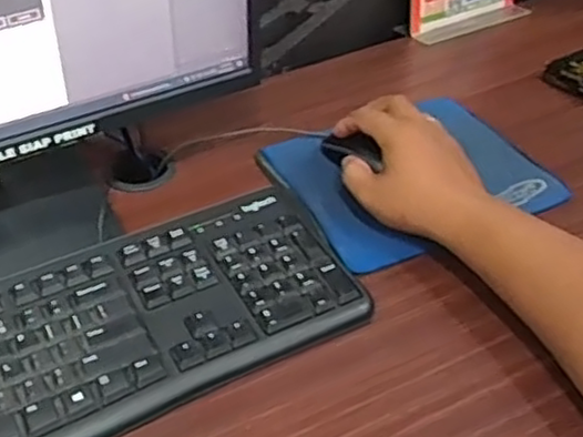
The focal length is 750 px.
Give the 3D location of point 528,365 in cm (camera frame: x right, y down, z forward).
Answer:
(15.4, 9.6, 52.5)

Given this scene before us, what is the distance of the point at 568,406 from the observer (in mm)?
500

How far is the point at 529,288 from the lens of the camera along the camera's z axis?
0.517m

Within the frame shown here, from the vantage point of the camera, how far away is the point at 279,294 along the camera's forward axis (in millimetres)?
534

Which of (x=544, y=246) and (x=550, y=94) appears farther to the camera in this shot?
(x=550, y=94)

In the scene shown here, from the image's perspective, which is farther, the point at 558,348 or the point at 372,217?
the point at 372,217

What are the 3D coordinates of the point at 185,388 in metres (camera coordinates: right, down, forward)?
(-0.069, 0.108, 0.484)

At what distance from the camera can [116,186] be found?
2.138 feet

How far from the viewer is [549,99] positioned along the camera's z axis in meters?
0.776

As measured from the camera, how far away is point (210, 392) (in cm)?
49.0

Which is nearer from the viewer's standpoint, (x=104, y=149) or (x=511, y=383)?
(x=511, y=383)

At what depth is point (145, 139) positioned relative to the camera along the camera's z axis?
26.82 inches

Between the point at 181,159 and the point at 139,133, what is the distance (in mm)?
45

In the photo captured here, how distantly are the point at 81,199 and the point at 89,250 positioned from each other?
67 mm

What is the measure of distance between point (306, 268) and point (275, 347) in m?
0.070

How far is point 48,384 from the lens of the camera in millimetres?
470

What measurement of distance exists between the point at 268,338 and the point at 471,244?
15.9cm

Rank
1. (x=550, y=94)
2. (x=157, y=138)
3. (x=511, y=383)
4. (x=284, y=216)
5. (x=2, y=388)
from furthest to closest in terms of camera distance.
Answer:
1. (x=550, y=94)
2. (x=157, y=138)
3. (x=284, y=216)
4. (x=511, y=383)
5. (x=2, y=388)

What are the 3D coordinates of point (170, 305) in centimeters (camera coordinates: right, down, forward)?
(-8.5, 6.0, 52.3)

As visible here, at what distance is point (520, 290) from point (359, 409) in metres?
0.133

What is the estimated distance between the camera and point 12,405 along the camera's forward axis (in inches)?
18.07

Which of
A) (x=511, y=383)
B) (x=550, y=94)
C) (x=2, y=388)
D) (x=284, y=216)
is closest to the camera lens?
(x=2, y=388)

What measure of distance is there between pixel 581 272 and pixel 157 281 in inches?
10.97
